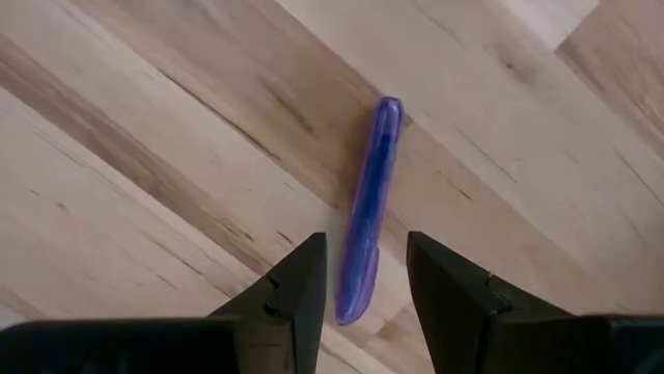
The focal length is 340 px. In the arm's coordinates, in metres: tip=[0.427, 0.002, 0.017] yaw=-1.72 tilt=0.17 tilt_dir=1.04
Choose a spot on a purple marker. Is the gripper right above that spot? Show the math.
Purple marker: at (370, 208)
Spot straight below the gripper: (374, 224)
Offset right in the image ≈ -0.001 m
Offset up in the image ≈ 0.007 m
Image right, in the arm's axes = (cos(yaw), sin(yaw)) = (cos(-1.72), sin(-1.72)) = (-0.149, -0.989)
Image up, in the arm's axes = (-sin(yaw), cos(yaw)) = (0.989, -0.149)
Move = offset right · image right + offset up · image up = -0.001 · (-0.149, -0.989) + 0.007 · (0.989, -0.149) = (0.007, 0.000) m
New position = tip + move = (0.427, 0.002) + (0.007, 0.000) = (0.434, 0.002) m
Length of the move = √(0.007² + 0.000²) = 0.007 m
Lined up (within 0.02 m)? 0.007 < 0.02, so yes
